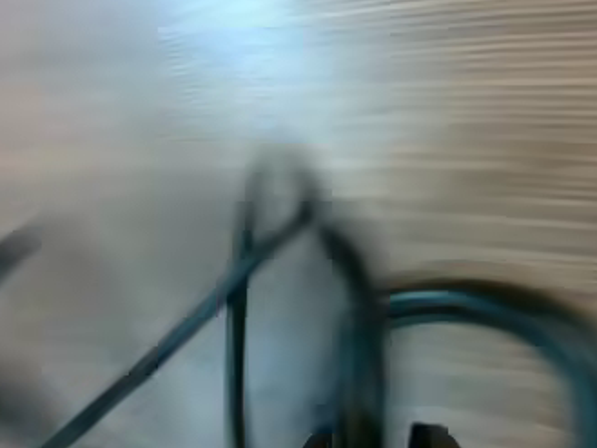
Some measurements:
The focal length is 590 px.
Along the camera's viewing axis, the point at (220, 341) is 26 cm out.
The scene depth at the point at (411, 182) is 20 cm.
Seen from the camera, the point at (48, 151) lies at a depth of 28 cm.
The distance from the camera to the point at (225, 439) is 27 cm.
Of the point at (525, 106) and the point at (156, 46), the camera is farther from the point at (156, 46).
The point at (467, 131) sits 19 cm from the camera.
